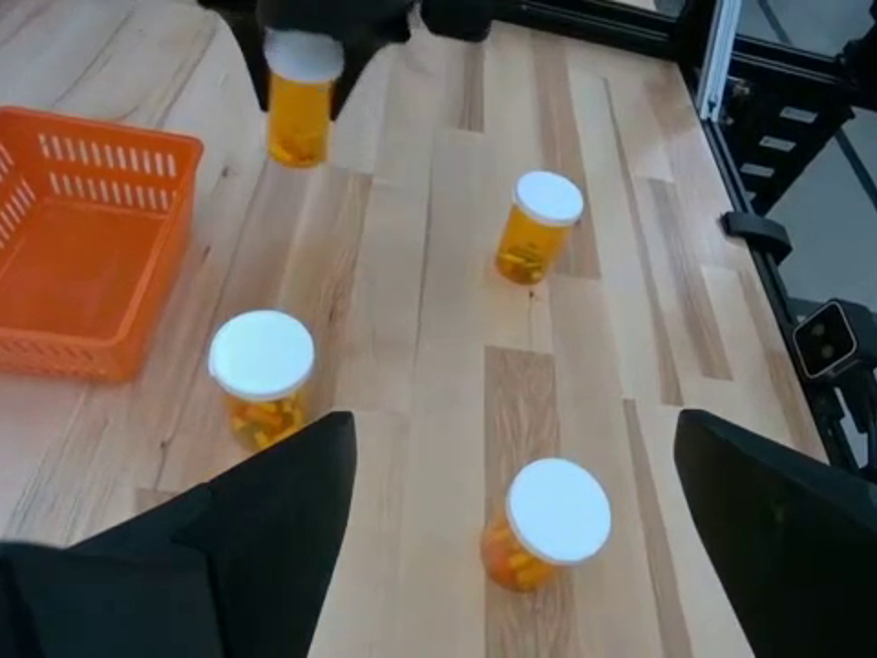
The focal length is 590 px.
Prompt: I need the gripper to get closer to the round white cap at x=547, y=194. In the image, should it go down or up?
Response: up

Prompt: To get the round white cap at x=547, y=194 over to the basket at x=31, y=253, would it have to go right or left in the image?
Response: left

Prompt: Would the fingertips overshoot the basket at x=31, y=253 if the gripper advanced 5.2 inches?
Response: no

